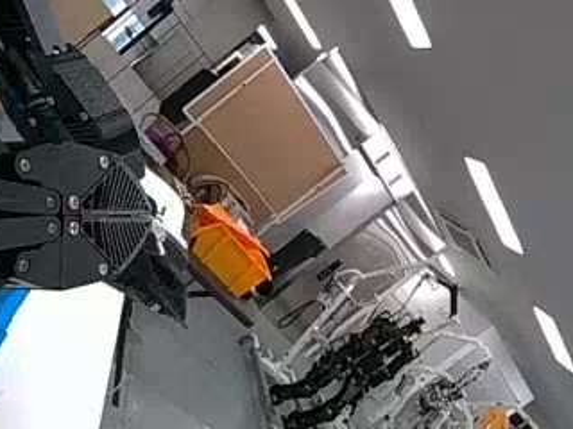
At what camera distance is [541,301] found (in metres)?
4.455

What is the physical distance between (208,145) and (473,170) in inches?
95.99

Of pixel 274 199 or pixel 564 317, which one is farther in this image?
pixel 564 317

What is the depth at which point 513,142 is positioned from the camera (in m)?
2.903

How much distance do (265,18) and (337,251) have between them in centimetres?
331.9

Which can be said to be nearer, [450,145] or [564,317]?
[450,145]

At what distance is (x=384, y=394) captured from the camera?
459.5 cm

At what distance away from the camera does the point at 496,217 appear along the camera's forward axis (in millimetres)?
3878

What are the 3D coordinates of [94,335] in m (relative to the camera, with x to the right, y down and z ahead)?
(-0.307, 0.193, 0.606)

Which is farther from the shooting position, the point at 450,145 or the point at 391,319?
the point at 450,145

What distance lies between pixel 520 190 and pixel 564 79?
132.6 centimetres

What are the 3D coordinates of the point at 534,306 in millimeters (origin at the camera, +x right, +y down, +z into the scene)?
(2970, 1107, 4744)

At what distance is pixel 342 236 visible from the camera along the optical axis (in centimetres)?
501.4

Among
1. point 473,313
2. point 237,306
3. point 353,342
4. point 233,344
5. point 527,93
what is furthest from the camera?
point 473,313

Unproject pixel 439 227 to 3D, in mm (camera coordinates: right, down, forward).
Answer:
(2054, 180, 5302)

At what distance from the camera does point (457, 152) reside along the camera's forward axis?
3.693m

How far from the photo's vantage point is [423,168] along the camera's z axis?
4.587 metres

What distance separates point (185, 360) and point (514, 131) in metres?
2.767

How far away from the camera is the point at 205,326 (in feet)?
10.233

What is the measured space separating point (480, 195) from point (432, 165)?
63.9cm

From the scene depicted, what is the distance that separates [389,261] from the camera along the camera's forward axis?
5.294 metres

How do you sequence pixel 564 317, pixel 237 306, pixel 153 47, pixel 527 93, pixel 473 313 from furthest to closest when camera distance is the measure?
pixel 473 313 > pixel 153 47 > pixel 564 317 > pixel 527 93 > pixel 237 306

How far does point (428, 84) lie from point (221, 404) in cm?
292.5
